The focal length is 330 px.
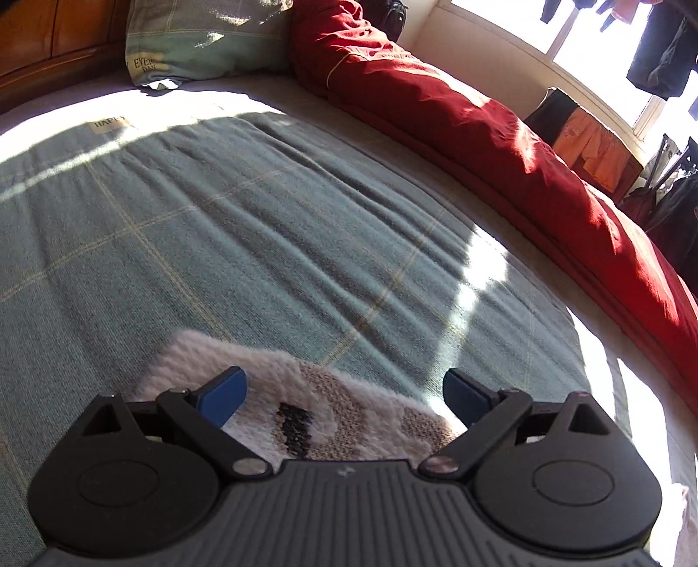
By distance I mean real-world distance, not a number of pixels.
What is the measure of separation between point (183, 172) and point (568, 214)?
0.576 meters

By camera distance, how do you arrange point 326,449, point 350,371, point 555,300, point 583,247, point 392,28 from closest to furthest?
point 326,449
point 350,371
point 555,300
point 583,247
point 392,28

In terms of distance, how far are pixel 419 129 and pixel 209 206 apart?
430mm

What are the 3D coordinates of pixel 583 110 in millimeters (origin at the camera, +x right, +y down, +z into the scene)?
(1106, -864, 1031)

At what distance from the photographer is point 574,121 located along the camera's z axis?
107.6 centimetres

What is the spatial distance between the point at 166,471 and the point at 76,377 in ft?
0.396

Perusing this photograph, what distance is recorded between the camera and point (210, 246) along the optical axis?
8.63 inches

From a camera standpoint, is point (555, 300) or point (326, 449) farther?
point (555, 300)

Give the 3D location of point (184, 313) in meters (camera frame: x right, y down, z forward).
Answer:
(-0.095, 0.011, 0.176)

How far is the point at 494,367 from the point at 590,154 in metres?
1.486

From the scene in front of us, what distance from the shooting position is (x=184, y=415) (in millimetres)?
79

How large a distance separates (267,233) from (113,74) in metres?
0.531

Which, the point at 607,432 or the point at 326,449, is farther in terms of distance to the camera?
the point at 326,449

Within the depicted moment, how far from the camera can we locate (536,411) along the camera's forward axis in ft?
0.268

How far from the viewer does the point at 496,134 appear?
1.622 feet

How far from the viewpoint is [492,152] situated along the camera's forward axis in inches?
18.99

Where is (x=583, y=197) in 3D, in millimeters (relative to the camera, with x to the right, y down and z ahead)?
(442, -182, 468)

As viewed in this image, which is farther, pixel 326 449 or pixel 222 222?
pixel 222 222

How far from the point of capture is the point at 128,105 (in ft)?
1.047

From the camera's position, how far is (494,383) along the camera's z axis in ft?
0.805

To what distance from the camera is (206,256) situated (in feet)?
0.694

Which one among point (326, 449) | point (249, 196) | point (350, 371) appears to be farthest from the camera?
point (249, 196)

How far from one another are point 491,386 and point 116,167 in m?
0.388
